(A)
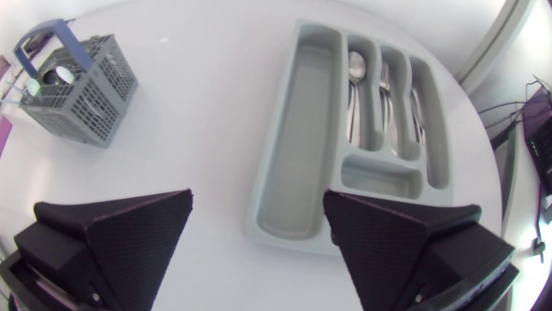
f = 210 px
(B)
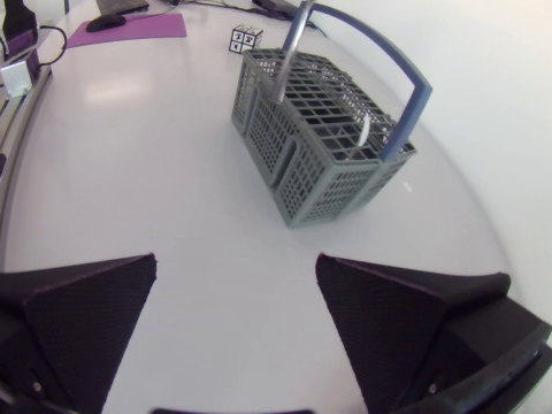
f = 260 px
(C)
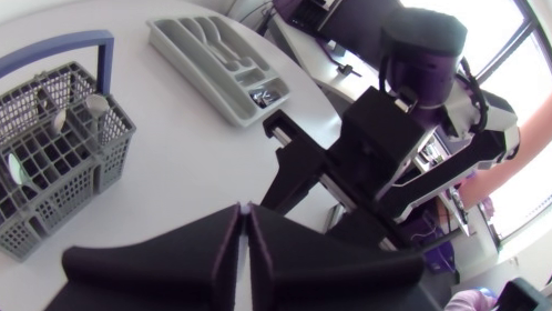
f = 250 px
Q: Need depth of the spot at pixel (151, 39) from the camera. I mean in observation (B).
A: 50.5 cm.
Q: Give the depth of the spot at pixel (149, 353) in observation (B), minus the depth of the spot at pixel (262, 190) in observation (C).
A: -29.1 cm.
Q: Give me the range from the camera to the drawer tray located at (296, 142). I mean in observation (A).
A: 28.8 cm.
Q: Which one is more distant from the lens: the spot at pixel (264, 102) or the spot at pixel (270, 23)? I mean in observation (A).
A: The spot at pixel (270, 23).
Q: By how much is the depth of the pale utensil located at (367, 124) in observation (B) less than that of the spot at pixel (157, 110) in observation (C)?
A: 20.6 cm.
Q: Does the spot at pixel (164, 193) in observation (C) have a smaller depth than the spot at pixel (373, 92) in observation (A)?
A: No.
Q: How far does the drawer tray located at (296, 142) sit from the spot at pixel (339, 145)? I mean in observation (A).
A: 6.6 cm.
